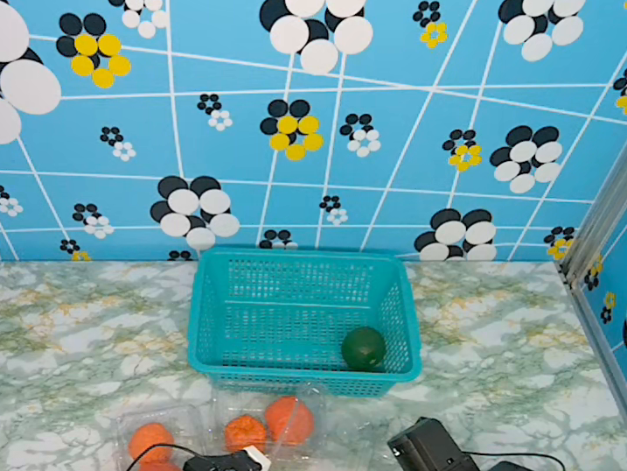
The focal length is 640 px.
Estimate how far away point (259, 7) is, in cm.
90.6
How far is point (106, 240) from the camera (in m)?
1.226
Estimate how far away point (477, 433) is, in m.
1.006
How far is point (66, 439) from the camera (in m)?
0.999
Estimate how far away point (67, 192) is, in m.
1.148
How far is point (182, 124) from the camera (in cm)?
104.4
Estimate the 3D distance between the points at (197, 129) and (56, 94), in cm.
22.6
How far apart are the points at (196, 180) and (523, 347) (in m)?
0.636
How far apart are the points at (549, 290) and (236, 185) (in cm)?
61.5
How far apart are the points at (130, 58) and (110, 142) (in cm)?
15.6
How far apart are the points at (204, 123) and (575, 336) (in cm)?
73.9
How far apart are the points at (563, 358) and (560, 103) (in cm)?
41.6
